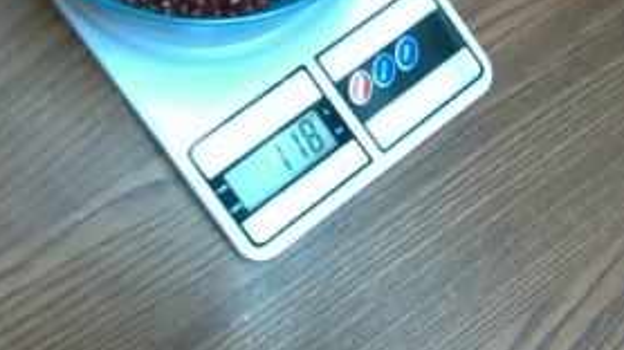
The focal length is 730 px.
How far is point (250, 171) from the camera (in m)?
0.327
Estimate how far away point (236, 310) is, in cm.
33.2
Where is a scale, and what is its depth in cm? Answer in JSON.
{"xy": [286, 104], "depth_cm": 33.4}
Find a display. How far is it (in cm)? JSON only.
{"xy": [301, 144], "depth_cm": 33.3}
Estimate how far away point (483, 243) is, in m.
0.354
